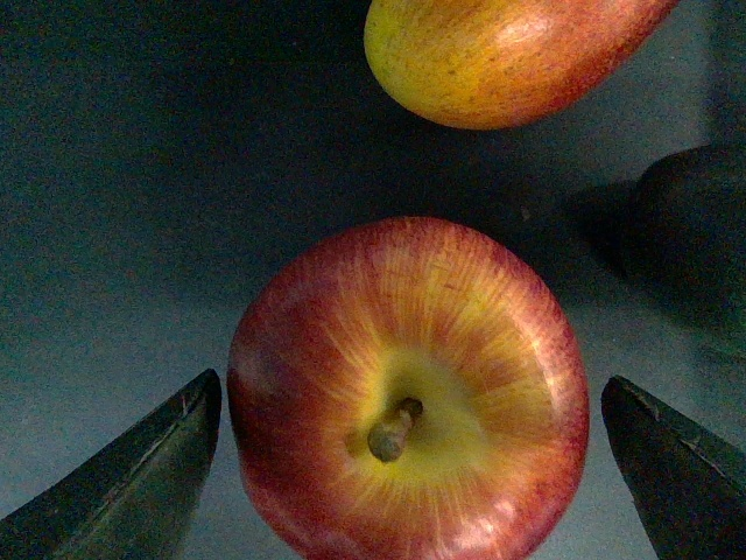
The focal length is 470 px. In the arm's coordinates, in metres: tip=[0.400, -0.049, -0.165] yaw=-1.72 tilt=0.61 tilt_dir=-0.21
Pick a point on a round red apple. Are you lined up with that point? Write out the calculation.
Round red apple: pixel (407, 351)
Going straight down, the gripper lands at: (409, 389)
Gap right in the picture ≈ -0.003 m
Gap up in the picture ≈ 0.010 m
Picture right, in the arm's axes = (cos(yaw), sin(yaw)) = (cos(-1.72), sin(-1.72)) = (-0.149, -0.989)
Picture up, in the arm's axes = (-sin(yaw), cos(yaw)) = (0.989, -0.149)
Move = gap right × picture right + gap up × picture up = -0.003 × (-0.149, -0.989) + 0.010 × (0.989, -0.149) = (0.010, 0.001) m
Target = tip + move = (0.400, -0.049) + (0.010, 0.001) = (0.410, -0.048) m
Distance to move = √(0.010² + 0.001²) = 0.010 m
Lined up (within 0.02 m)? 0.010 < 0.02, so yes
